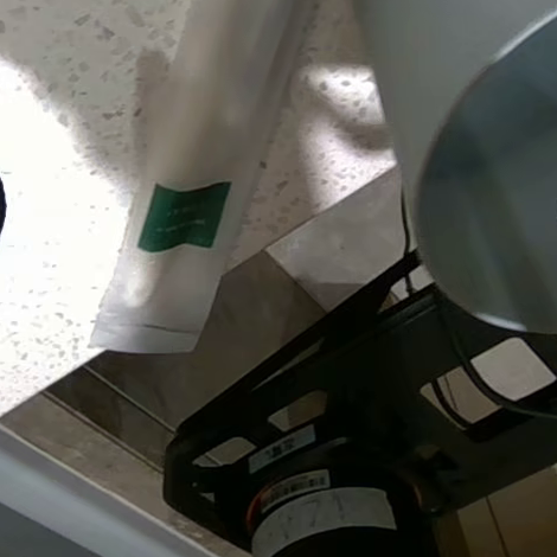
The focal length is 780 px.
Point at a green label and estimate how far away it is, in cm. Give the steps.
Pixel: (183, 218)
Edges: (146, 219), (221, 216)
Size in the image = √((221 − 146)² + (219 − 216)²) = 75 px
Actual size ≈ 2.6 cm
Depth = focal length × actual size ÷ size in the image = 780 × 2.6 ÷ 75 = 27.0 cm
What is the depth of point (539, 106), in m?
0.201
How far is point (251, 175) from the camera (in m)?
0.259
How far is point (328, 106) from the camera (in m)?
0.248
